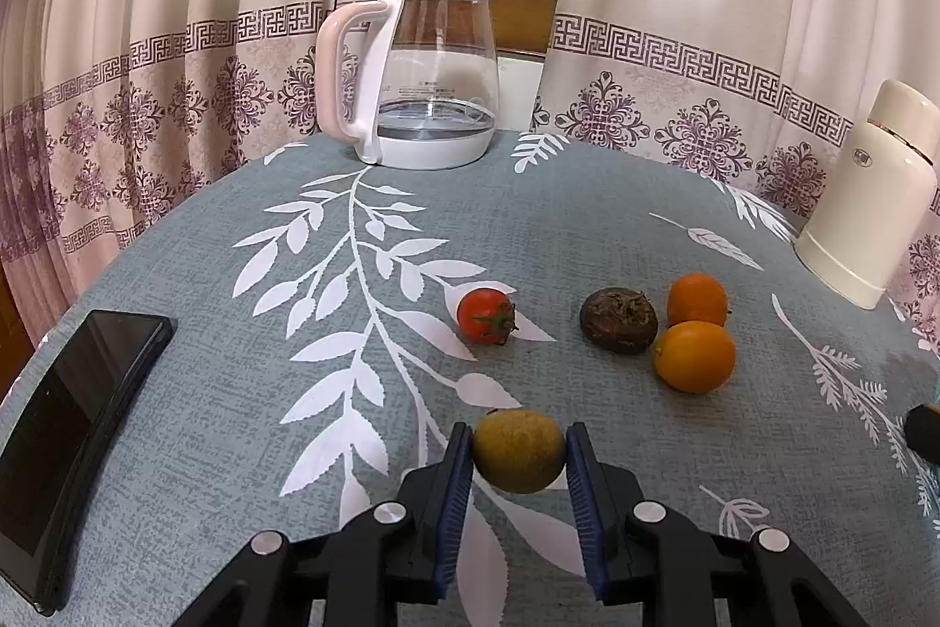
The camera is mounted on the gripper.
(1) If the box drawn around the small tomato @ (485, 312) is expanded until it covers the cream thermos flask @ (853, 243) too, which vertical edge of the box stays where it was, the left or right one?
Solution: Left.
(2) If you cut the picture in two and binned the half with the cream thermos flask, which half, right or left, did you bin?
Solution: Right.
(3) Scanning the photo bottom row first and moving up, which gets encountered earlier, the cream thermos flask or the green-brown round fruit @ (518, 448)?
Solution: The green-brown round fruit.
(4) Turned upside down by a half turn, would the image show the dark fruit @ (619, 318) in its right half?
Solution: No.
